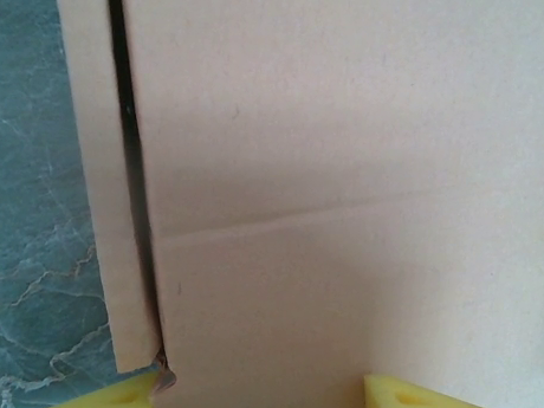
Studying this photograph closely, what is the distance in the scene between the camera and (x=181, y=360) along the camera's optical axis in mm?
79

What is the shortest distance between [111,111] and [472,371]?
3.57 inches

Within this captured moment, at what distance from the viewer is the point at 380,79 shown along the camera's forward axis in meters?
0.082

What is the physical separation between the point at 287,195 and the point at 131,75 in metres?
0.031

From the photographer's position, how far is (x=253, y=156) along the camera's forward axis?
7.7 centimetres

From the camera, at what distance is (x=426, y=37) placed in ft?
0.276

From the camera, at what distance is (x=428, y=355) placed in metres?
0.096

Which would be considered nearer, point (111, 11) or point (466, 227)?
point (111, 11)

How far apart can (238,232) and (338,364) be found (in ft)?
0.110

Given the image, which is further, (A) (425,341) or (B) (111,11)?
(A) (425,341)

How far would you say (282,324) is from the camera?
0.083m

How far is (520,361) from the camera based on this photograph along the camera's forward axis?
0.105 metres

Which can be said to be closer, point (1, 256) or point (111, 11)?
point (111, 11)

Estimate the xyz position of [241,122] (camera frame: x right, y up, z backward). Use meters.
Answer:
(-0.005, 0.013, -0.075)

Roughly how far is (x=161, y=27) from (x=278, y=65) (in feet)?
0.062

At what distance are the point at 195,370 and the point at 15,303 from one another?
2.07 inches

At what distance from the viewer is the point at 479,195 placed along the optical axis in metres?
0.092

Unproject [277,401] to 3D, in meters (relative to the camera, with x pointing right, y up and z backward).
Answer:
(0.001, -0.037, -0.085)

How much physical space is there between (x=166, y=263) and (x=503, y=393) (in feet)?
0.277

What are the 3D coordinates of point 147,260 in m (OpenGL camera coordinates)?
(-0.021, -0.010, -0.078)

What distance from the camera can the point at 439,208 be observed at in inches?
3.53
